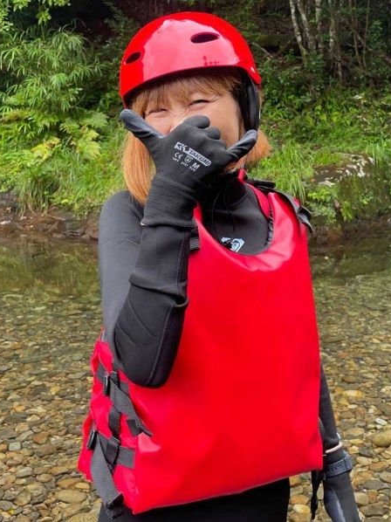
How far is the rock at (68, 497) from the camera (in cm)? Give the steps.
Edge pixels: (55, 495), (85, 497)
Real size ≈ 16.8 cm
Size in the image = √((85 − 55)² + (497 − 495)²) = 30 px
Focal length ≈ 600 px
Depth = focal length × real size / size in the image = 600 × 16.8 / 30 = 336.0 cm
